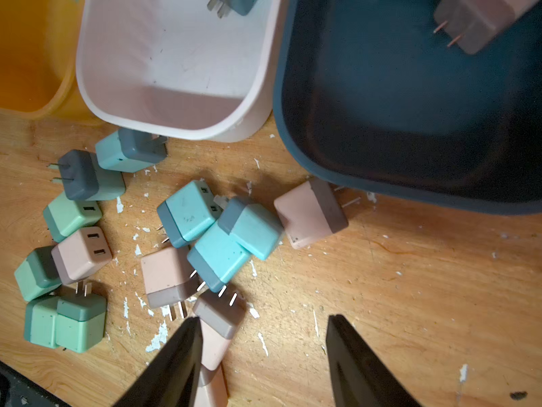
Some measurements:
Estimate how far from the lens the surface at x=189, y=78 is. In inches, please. 8.8 in
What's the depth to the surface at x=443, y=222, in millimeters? 175 mm
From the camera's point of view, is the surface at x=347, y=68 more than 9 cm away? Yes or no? Yes
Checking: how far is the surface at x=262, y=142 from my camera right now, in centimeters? 20.8 cm
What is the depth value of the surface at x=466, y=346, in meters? 0.171 m
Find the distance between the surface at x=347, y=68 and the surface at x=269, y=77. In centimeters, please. 8.0 cm
